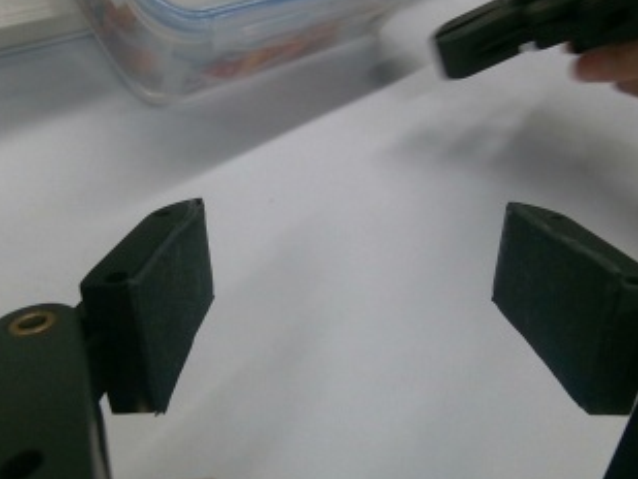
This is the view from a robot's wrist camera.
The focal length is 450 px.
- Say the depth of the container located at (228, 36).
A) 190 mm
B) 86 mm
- A
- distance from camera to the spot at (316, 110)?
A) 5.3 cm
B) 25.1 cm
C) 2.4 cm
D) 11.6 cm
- B
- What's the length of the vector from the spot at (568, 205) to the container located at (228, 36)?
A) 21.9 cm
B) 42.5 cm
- A
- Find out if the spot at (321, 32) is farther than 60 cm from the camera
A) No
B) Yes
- A
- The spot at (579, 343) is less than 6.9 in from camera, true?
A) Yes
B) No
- A
